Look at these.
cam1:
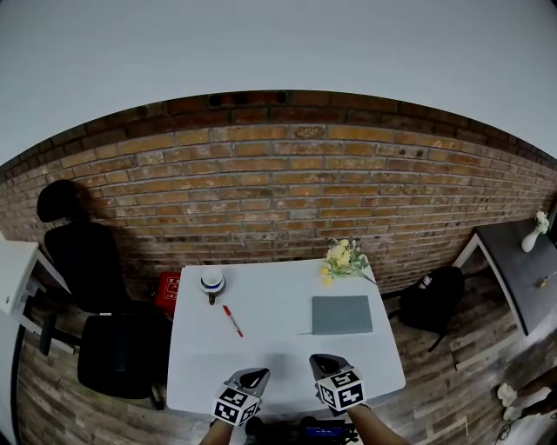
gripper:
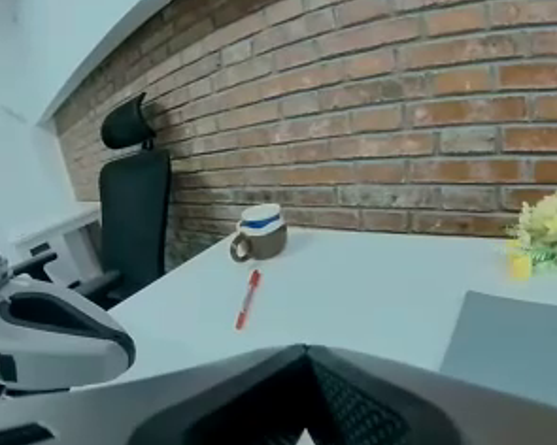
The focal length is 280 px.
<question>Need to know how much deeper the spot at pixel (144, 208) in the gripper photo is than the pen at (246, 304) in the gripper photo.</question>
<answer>around 51.8 cm</answer>
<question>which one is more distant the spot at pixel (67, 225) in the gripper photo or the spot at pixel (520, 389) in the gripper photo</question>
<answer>the spot at pixel (67, 225) in the gripper photo</answer>
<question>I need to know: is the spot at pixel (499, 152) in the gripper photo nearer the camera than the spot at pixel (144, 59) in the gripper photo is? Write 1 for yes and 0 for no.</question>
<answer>1</answer>
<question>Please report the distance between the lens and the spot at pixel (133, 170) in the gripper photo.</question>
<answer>around 99.8 cm</answer>
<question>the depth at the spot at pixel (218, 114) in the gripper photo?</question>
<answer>around 83.6 cm</answer>
